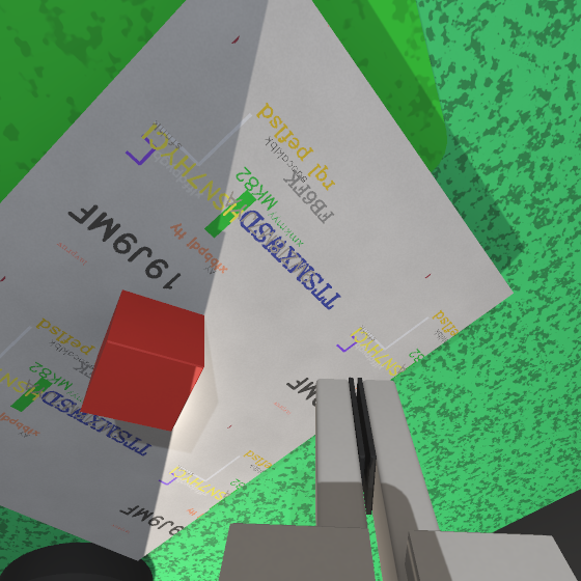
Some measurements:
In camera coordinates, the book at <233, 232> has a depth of 170 millimetres.
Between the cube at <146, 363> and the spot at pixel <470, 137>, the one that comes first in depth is the cube at <146, 363>.
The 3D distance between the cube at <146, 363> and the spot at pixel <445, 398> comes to 171 millimetres.
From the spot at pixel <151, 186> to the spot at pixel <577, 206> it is 180 millimetres.
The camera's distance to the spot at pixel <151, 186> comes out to 157 millimetres.
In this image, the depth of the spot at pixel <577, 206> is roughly 205 millimetres.
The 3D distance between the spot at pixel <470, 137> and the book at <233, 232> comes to 99 millimetres.
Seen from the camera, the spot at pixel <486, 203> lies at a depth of 197 millimetres.
